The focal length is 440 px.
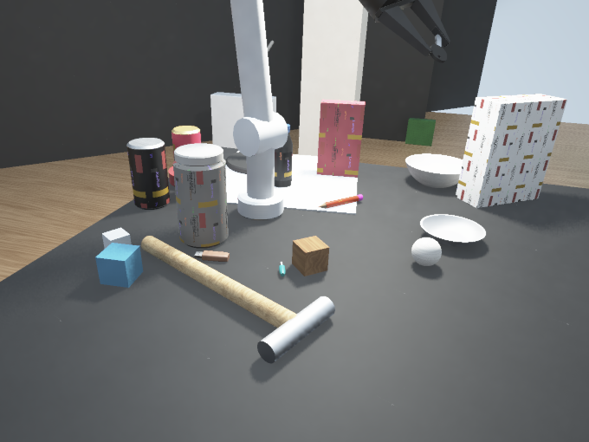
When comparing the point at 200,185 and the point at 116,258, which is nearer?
the point at 116,258

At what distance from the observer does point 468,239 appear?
74.2 cm

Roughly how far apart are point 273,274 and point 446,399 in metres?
0.283

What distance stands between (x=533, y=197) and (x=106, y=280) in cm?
82.6

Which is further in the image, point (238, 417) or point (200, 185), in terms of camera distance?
point (200, 185)

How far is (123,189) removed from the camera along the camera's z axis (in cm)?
270.5

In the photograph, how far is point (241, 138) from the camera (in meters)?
0.740

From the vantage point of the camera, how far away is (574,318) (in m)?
0.566

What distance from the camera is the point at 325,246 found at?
63.2cm

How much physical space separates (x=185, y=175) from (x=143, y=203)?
0.699ft

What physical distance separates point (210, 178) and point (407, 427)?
41.3 cm

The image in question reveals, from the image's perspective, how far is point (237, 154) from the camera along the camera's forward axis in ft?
3.568

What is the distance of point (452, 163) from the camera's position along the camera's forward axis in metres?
1.020

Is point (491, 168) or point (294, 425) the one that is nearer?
point (294, 425)

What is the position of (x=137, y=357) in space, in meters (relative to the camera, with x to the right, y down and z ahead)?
(-0.171, 0.148, 0.472)

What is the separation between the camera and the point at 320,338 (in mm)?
512

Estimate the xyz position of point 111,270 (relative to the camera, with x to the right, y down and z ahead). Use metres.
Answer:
(-0.245, 0.067, 0.581)
